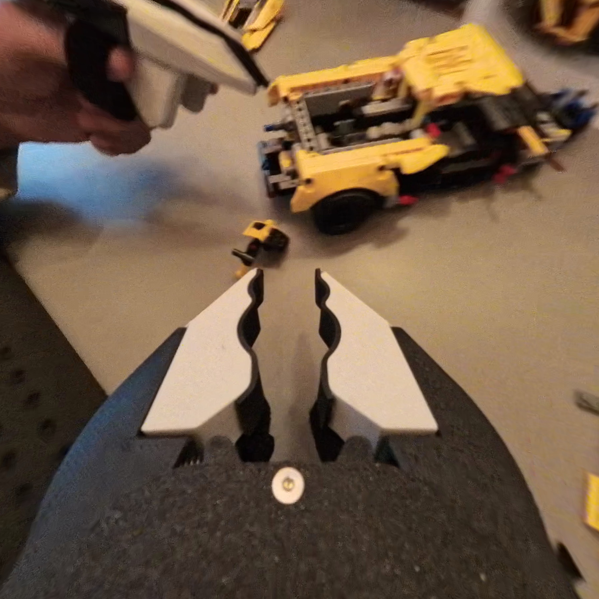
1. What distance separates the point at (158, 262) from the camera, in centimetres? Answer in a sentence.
The point at (158, 262) has a depth from the camera of 21.5 centimetres.
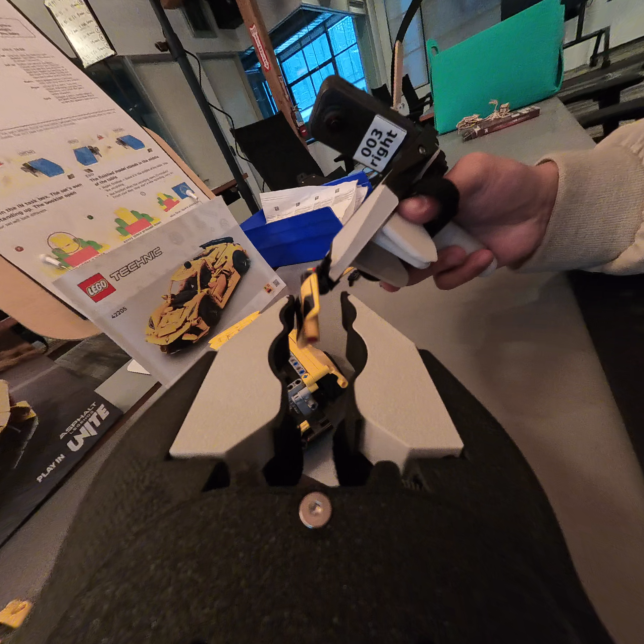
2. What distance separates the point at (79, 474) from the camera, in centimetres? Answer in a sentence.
The point at (79, 474) has a depth from the camera of 32.5 centimetres.
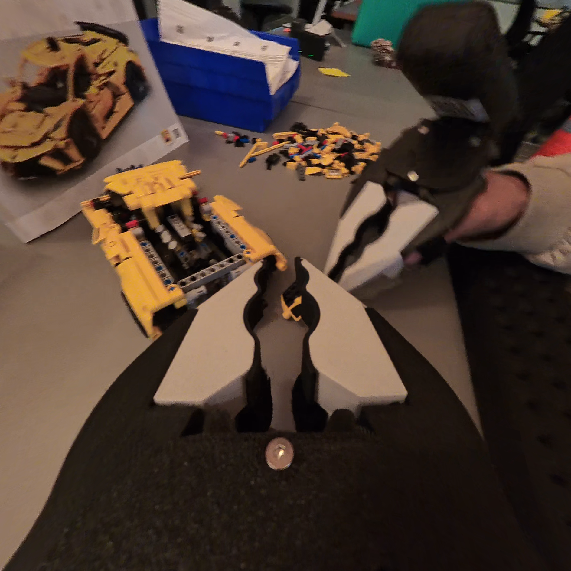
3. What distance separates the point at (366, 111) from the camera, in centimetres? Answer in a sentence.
The point at (366, 111) has a depth from the camera of 56.9 centimetres.
